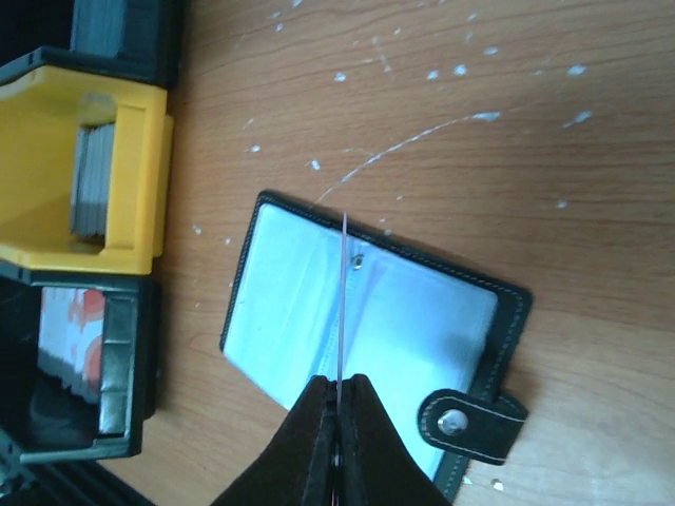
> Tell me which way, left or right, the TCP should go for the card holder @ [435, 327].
Right, as far as I can tell.
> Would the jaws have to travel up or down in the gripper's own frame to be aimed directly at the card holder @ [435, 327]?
Move the gripper down.
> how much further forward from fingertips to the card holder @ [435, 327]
The card holder @ [435, 327]: 7.0 centimetres.
